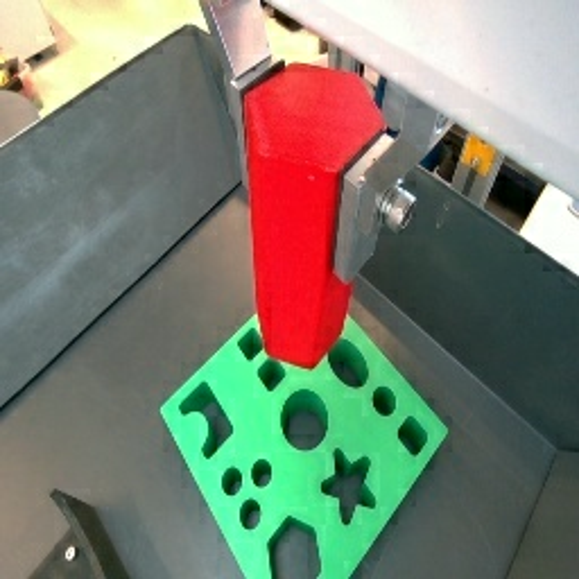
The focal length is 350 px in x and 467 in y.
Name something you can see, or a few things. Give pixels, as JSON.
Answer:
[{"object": "green block", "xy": [306, 444]}]

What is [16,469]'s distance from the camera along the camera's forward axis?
42.6 centimetres

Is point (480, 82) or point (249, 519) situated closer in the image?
point (480, 82)

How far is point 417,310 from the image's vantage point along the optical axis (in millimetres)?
474

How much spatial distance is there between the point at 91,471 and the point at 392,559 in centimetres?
35.3

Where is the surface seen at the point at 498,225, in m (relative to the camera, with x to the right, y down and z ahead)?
(0.220, -0.049, 0.357)

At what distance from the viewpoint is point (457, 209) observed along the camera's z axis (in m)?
0.38

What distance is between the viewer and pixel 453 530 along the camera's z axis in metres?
0.38

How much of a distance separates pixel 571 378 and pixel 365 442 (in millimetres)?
217

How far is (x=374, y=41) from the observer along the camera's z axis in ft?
0.26

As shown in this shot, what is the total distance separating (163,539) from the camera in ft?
1.26

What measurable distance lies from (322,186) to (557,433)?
17.27 inches

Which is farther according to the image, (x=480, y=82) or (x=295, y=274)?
(x=295, y=274)

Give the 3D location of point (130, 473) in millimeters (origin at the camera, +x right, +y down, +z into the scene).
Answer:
(-182, 165, 417)

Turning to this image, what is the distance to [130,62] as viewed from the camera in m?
0.53

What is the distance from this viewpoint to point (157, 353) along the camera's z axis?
19.12 inches

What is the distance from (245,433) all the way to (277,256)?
0.934ft

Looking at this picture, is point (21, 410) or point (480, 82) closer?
point (480, 82)
